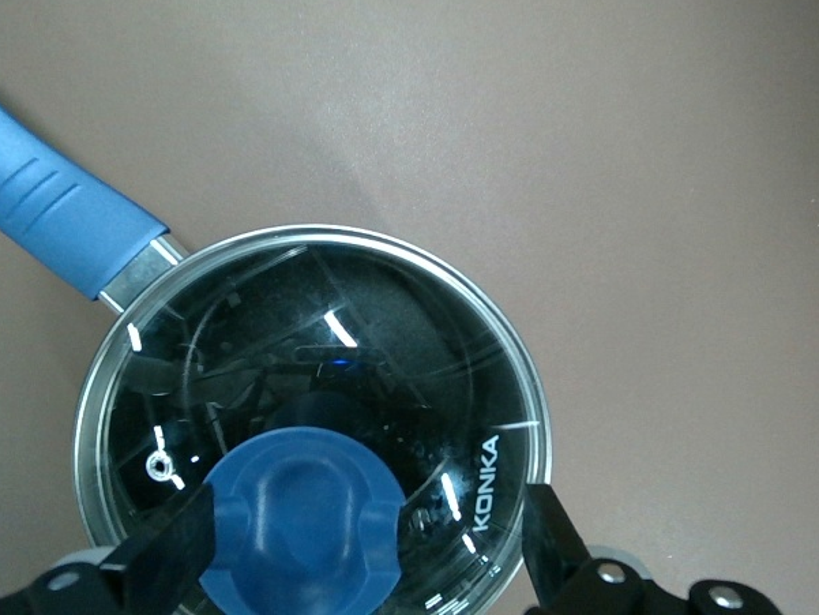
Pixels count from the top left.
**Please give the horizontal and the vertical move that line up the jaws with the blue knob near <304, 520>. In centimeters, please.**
Slide 1.8 cm to the left and 0.1 cm down.

